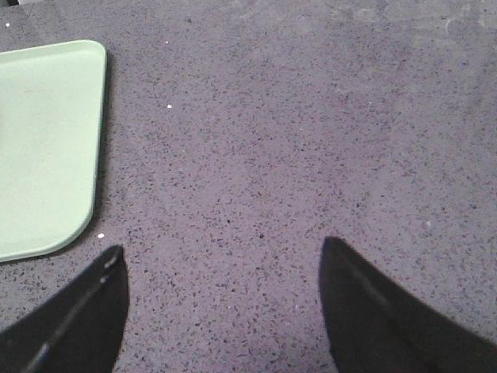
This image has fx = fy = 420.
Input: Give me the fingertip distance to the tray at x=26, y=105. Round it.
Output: The tray is 0.37 m away.
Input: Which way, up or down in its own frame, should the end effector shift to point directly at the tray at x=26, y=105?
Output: Move down.
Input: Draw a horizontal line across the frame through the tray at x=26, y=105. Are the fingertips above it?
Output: No.
